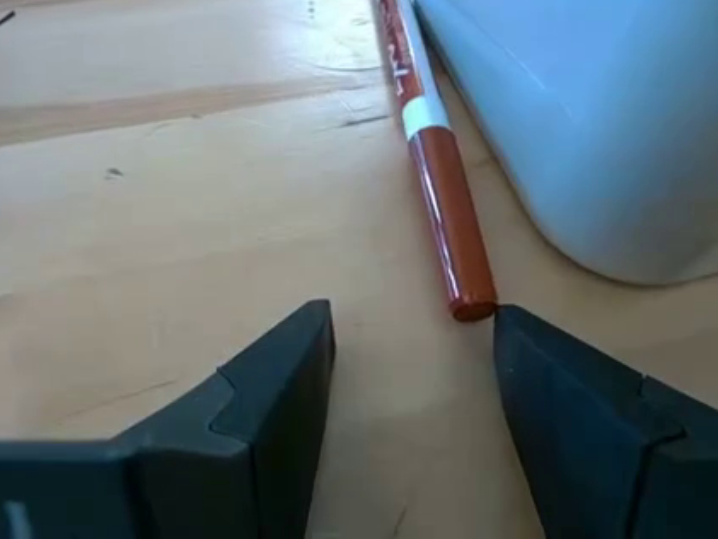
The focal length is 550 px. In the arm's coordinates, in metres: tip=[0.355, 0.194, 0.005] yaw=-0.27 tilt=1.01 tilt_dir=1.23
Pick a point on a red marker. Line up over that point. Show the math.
Red marker: pixel (428, 156)
Going straight down, the gripper lands at: (421, 335)
Gap right in the image ≈ 0.002 m
Gap up in the image ≈ 0.039 m
Image right, in the arm's axes = (cos(yaw), sin(yaw)) = (cos(-0.27), sin(-0.27)) = (0.964, -0.267)
Image up, in the arm's axes = (-sin(yaw), cos(yaw)) = (0.267, 0.964)
Move = gap right · image right + gap up · image up = 0.002 · (0.964, -0.267) + 0.039 · (0.267, 0.964) = (0.012, 0.037) m
Target = tip + move = (0.355, 0.194) + (0.012, 0.037) = (0.367, 0.231) m
Length of the move = √(0.012² + 0.037²) = 0.039 m
Lined up already (within 0.02 m)? 0.039 ≥ 0.02, so no
